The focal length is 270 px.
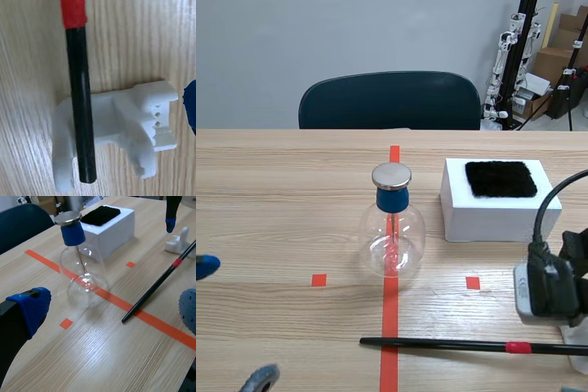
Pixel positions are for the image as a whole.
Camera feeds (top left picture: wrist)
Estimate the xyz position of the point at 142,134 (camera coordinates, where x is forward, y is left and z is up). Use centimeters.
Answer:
(16.2, -2.7, -2.2)

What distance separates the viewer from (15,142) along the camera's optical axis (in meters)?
0.20

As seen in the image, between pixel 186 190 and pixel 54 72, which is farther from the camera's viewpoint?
pixel 186 190

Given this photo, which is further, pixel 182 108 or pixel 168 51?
pixel 182 108

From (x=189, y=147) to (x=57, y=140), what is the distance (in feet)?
0.39

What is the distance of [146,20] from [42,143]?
0.12m

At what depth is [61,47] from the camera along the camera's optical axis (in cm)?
17.1

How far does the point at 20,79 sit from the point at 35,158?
0.219 ft

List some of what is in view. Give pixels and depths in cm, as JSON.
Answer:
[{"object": "small white stand", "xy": [129, 121], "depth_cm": 17.2}]

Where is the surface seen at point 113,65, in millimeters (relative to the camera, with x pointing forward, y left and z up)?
(182, -11, 22)

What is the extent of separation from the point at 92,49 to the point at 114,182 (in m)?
0.12

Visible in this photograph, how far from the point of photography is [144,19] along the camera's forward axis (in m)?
0.17

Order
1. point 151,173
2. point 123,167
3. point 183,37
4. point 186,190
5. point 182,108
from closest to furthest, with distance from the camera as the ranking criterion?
1. point 151,173
2. point 183,37
3. point 182,108
4. point 123,167
5. point 186,190

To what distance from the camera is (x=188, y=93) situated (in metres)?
0.10

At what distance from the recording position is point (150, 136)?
17.6 cm

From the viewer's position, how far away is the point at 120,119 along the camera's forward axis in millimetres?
177

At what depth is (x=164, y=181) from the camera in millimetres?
242

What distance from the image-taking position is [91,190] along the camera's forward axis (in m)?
0.23
